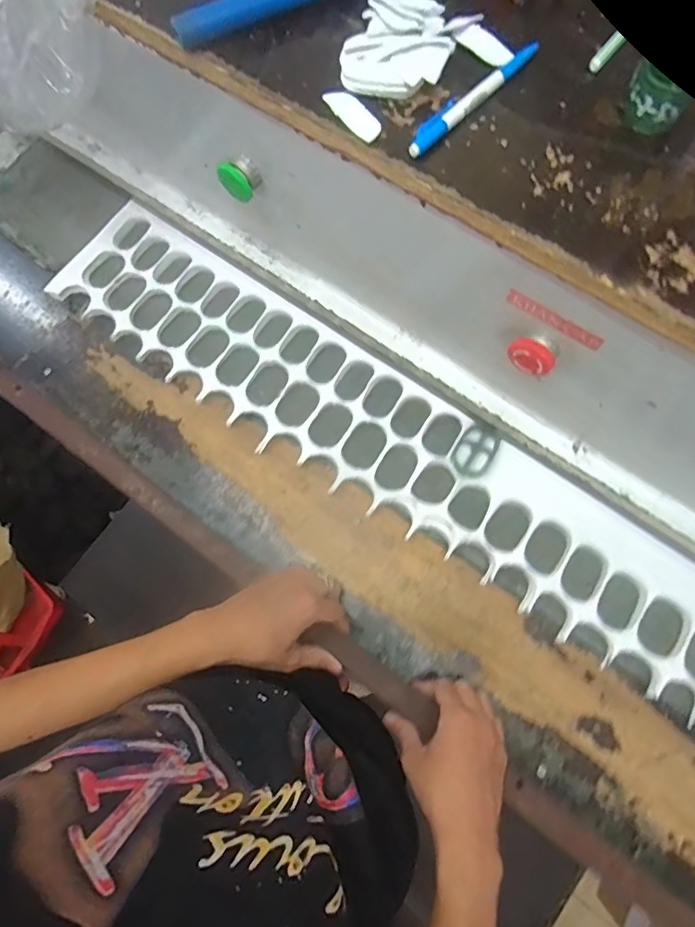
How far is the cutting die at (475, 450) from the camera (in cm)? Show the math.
Edge pixels: (488, 427), (462, 476)
Physical span across the view ~ 6.3 cm
Span in pixels = sqrt((488 - 462)**2 + (476 - 427)**2) = 55 px
Focal length ~ 490 px
Depth = focal length * physical span / span in pixels = 490 * 6.3 / 55 = 56.1 cm
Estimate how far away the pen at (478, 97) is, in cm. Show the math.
Edge pixels: (408, 154), (536, 41)
Physical span across the view ~ 12.0 cm
Span in pixels = sqrt((536 - 408)**2 + (154 - 41)**2) = 171 px
Depth = focal length * physical span / span in pixels = 490 * 12.0 / 171 = 34.4 cm
